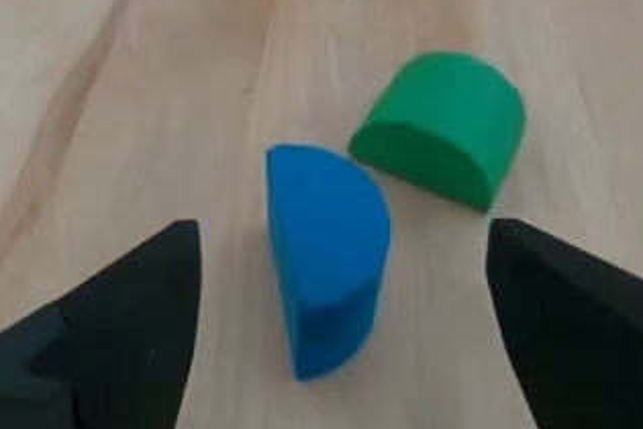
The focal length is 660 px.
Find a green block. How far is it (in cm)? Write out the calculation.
Position in the image: (441, 131)
Edges: (382, 94), (515, 152)
Size in pixels = sqrt((515 - 382)^2 + (152 - 94)^2) = 145 px
True size ≈ 3.5 cm
Depth = focal length * true size / size in pixels = 660 * 3.5 / 145 = 15.9 cm
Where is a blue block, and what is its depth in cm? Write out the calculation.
Position in the image: (327, 213)
Edges: (328, 152), (328, 370)
Size in pixels = 370 - 152 = 218 px
True size ≈ 4.2 cm
Depth = focal length * true size / size in pixels = 660 * 4.2 / 218 = 12.7 cm
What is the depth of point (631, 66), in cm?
19.4
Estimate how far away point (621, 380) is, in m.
0.071
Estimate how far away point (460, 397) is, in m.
0.129
